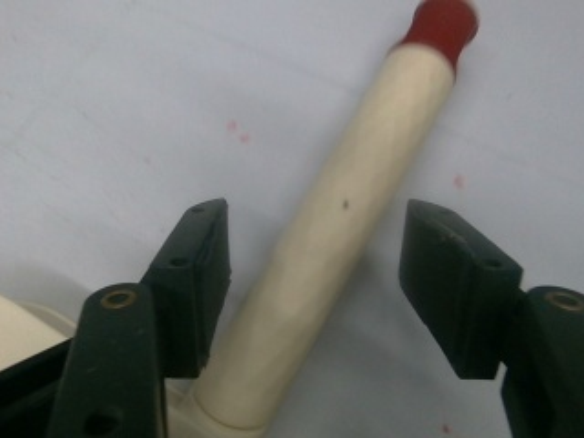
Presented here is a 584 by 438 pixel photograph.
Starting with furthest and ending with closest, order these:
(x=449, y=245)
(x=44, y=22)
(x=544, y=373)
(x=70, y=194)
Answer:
1. (x=44, y=22)
2. (x=70, y=194)
3. (x=449, y=245)
4. (x=544, y=373)

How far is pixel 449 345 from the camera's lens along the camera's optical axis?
0.077 metres

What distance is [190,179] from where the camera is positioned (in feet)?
0.412

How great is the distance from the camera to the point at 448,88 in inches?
4.84

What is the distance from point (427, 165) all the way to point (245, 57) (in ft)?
0.247

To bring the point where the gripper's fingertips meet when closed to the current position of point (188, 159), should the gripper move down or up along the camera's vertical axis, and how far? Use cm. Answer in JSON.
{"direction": "up", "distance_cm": 2.6}

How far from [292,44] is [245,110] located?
3.4 centimetres

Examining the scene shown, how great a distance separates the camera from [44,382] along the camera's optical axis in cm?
6.2

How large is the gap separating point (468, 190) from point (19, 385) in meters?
0.127

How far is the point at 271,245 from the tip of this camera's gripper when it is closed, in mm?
15

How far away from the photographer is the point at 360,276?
0.388 feet

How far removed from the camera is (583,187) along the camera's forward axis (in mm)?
133

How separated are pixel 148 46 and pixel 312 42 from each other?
0.060m

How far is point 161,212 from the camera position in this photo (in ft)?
0.398

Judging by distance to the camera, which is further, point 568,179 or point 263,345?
point 568,179

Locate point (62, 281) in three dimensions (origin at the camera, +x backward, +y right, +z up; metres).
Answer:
(-0.112, -0.066, -0.018)

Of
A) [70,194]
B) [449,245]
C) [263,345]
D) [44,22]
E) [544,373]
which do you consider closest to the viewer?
[544,373]

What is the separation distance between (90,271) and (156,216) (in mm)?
24

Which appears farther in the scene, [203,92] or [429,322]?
[203,92]

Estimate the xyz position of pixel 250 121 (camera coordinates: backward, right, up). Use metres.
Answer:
(-0.135, -0.014, 0.033)

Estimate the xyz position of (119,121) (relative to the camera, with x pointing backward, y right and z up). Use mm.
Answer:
(-132, -58, 33)

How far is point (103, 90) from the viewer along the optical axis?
0.445ft

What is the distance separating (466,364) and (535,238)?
0.072m

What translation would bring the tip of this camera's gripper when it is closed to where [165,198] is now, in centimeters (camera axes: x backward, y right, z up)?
(-1.0, -4.6, 1.3)

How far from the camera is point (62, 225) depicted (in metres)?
0.118

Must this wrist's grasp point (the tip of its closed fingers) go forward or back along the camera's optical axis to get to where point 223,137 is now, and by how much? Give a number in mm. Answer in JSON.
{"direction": "forward", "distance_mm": 19}

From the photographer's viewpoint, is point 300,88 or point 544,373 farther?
point 300,88
